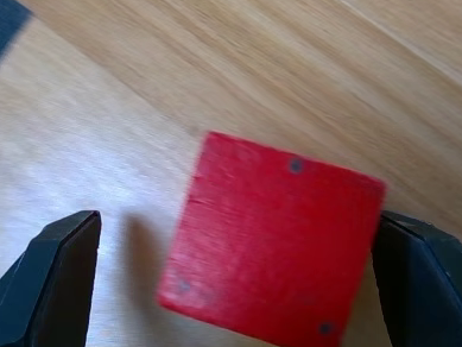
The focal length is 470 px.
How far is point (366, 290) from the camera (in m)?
0.136
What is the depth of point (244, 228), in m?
0.100
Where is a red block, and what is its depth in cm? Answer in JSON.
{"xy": [273, 239], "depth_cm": 9.9}
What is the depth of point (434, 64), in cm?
13.8
